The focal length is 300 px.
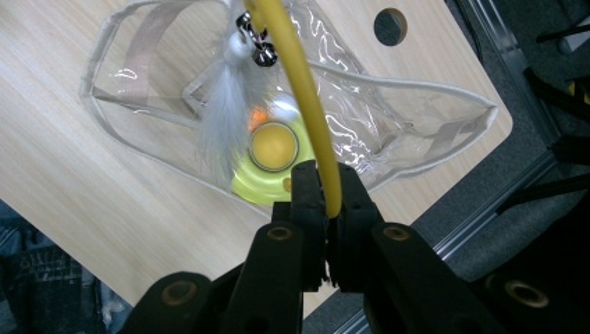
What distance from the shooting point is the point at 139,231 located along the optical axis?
39.4 centimetres

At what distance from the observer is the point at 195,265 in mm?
415

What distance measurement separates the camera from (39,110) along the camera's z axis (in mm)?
351

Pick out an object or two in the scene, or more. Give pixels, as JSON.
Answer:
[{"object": "orange ball", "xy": [273, 145]}, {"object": "yellow disc", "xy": [260, 183]}, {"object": "yellow rod", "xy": [299, 84]}, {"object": "white feather", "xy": [224, 118]}]

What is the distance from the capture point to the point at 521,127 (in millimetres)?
1218

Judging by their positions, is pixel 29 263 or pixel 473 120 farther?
pixel 29 263

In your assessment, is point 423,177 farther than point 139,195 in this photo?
Yes

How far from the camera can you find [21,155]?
0.355 meters

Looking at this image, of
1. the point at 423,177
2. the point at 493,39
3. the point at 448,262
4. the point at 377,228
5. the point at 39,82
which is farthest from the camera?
the point at 448,262

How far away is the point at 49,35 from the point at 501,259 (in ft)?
5.325

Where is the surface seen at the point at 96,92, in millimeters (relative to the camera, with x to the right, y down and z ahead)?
(-182, -68, 276)

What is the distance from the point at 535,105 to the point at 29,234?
1.588m

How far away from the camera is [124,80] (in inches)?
11.49

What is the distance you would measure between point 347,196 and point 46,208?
0.430 metres

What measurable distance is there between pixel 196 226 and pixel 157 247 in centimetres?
5.8

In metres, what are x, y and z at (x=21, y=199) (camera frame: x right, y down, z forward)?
(-0.330, 0.040, 0.363)

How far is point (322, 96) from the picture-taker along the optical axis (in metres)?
0.408

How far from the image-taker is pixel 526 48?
116.9 cm
